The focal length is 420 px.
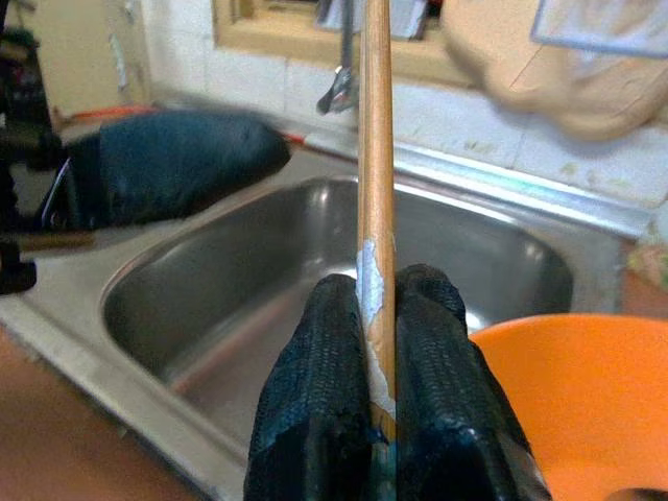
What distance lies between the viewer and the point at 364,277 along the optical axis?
0.280 feet

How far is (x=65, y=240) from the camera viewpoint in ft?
0.43

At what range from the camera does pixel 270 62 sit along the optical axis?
683 millimetres

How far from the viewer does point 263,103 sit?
71.8cm

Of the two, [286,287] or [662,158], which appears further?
[286,287]

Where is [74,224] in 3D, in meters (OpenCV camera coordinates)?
(-0.081, -0.007, 0.131)

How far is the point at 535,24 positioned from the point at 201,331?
0.47 metres

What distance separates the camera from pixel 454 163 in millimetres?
550

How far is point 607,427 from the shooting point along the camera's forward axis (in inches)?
8.37

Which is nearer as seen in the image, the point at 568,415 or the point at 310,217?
the point at 568,415

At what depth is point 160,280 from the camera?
40.2 cm

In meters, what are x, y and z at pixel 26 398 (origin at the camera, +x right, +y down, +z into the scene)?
(-0.176, 0.086, 0.241)

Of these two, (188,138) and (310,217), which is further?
(310,217)

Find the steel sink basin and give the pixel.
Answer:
[312, 282]

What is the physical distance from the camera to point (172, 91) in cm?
83.8

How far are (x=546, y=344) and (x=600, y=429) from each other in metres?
0.05

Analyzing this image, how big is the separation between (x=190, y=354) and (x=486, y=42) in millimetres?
483

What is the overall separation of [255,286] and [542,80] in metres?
0.40
